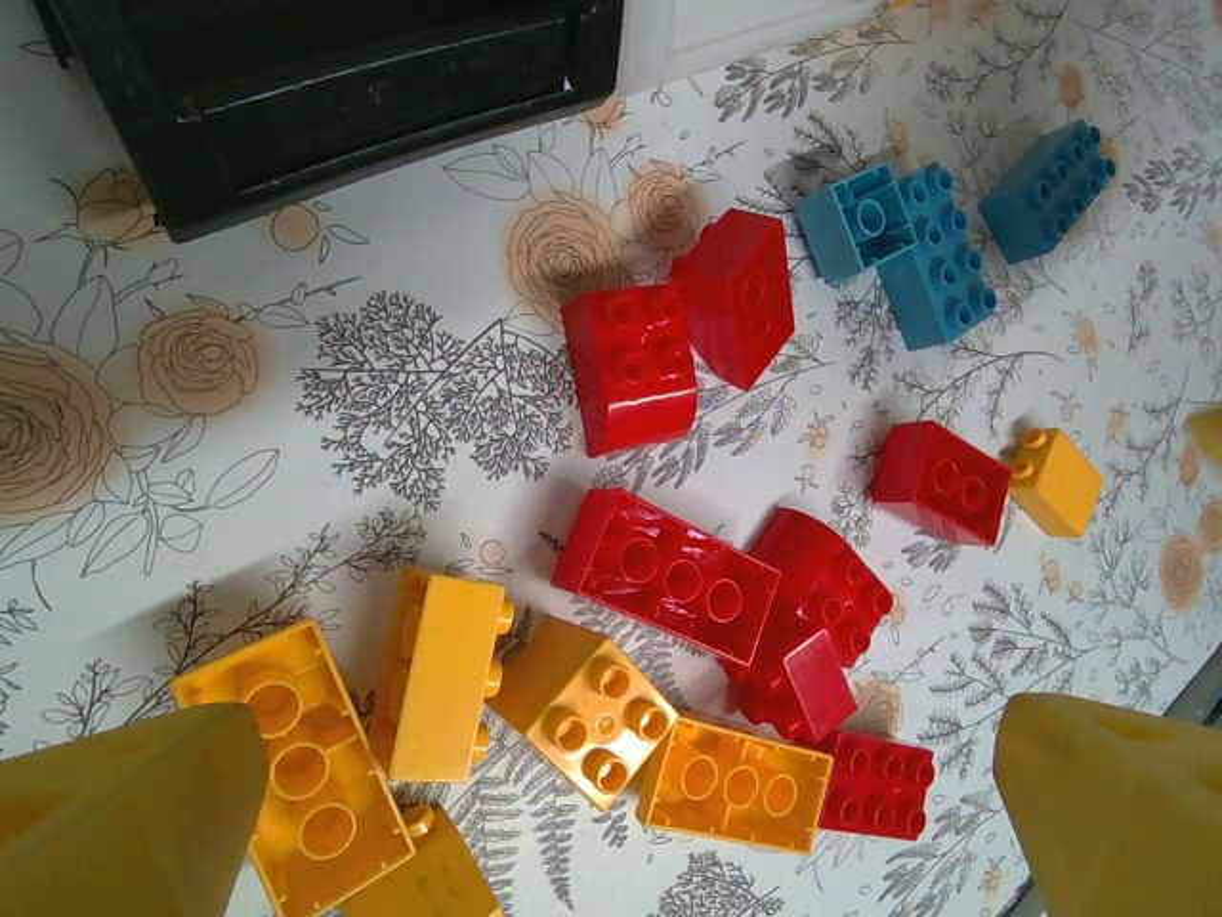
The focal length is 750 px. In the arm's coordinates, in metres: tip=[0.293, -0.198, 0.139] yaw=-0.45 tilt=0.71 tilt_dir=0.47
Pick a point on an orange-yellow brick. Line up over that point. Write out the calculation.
Orange-yellow brick: at (718, 782)
Where the gripper would land: (449, 640)
Gap right in the picture ≈ 0.087 m
Gap up in the picture ≈ -0.050 m
Picture right, in the arm's axes = (cos(yaw), sin(yaw)) = (cos(-0.45), sin(-0.45)) = (0.900, -0.435)
Picture up, in the arm's axes = (-sin(yaw), cos(yaw)) = (0.435, 0.900)
Move = gap right × picture right + gap up × picture up = 0.087 × (0.900, -0.435) + (-0.050) × (0.435, 0.900) = (0.057, -0.083) m
New position = tip + move = (0.293, -0.198) + (0.057, -0.083) = (0.350, -0.281) m
Distance to move = √(0.057² + (-0.083)²) = 0.101 m
Lined up to begin with (within 0.02 m)? 0.101 ≥ 0.02, so no
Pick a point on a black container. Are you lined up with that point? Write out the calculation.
Black container: at (249, 106)
Where the gripper would land: (449, 640)
Gap right in the picture ≈ -0.046 m
Gap up in the picture ≈ 0.112 m
Picture right, in the arm's axes = (cos(yaw), sin(yaw)) = (cos(-0.45), sin(-0.45)) = (0.900, -0.435)
Picture up, in the arm's axes = (-sin(yaw), cos(yaw)) = (0.435, 0.900)
Move = gap right × picture right + gap up × picture up = -0.046 × (0.900, -0.435) + 0.112 × (0.435, 0.900) = (0.007, 0.121) m
New position = tip + move = (0.293, -0.198) + (0.007, 0.121) = (0.300, -0.077) m
Distance to move = √(0.007² + 0.121²) = 0.121 m
Lined up (within 0.02 m)? 0.121 ≥ 0.02, so no
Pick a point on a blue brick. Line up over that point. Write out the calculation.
Blue brick: at (1062, 172)
Where the gripper would land: (449, 640)
Gap right in the picture ≈ 0.261 m
Gap up in the picture ≈ 0.174 m
Picture right, in the arm's axes = (cos(yaw), sin(yaw)) = (cos(-0.45), sin(-0.45)) = (0.900, -0.435)
Picture up, in the arm's axes = (-sin(yaw), cos(yaw)) = (0.435, 0.900)
Move = gap right × picture right + gap up × picture up = 0.261 × (0.900, -0.435) + 0.174 × (0.435, 0.900) = (0.311, 0.043) m
New position = tip + move = (0.293, -0.198) + (0.311, 0.043) = (0.604, -0.155) m
Distance to move = √(0.311² + 0.043²) = 0.314 m
Lined up to begin with (within 0.02 m)? 0.314 ≥ 0.02, so no
